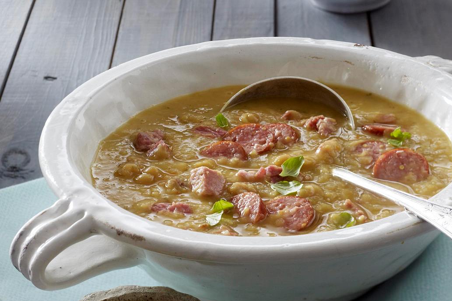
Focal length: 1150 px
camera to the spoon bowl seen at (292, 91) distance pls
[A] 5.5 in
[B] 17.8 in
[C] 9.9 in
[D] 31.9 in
[D] 31.9 in
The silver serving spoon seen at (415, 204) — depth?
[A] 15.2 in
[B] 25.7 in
[B] 25.7 in
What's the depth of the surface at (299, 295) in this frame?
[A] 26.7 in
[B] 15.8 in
[A] 26.7 in
